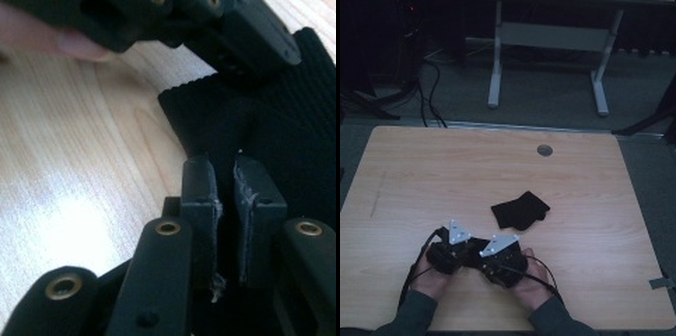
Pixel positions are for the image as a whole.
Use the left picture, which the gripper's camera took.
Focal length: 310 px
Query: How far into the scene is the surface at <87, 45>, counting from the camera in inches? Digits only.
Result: 3.4
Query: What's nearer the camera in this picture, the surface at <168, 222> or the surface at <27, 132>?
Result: surface at <168, 222>
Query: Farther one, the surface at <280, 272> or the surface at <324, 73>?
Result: surface at <324, 73>
